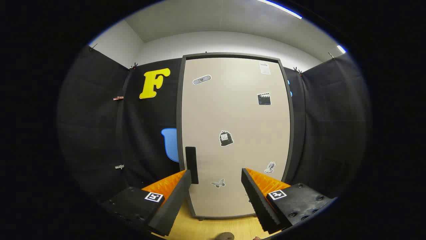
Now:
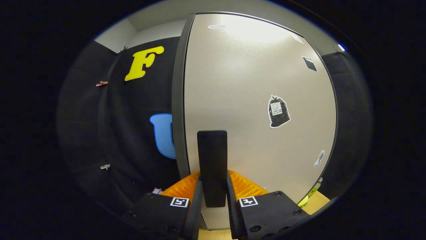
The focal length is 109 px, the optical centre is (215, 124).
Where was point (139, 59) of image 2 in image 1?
[150, 79]
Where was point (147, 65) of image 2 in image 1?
[157, 86]
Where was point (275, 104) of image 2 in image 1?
[225, 135]
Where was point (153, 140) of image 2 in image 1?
[163, 148]
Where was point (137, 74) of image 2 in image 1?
[150, 94]
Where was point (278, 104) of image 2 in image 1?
[226, 135]
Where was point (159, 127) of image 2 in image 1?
[169, 138]
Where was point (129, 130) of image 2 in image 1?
[143, 139]
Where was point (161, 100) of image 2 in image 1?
[170, 117]
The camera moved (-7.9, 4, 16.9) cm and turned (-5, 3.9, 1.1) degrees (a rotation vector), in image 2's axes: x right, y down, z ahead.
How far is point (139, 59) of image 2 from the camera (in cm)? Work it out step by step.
In image 1: (150, 79)
Lens distortion: too large to triangulate
Estimated depth ≈ 47.4 cm
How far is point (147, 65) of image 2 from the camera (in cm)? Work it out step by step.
In image 1: (157, 86)
Lens distortion: too large to triangulate
Estimated depth ≈ 49.0 cm
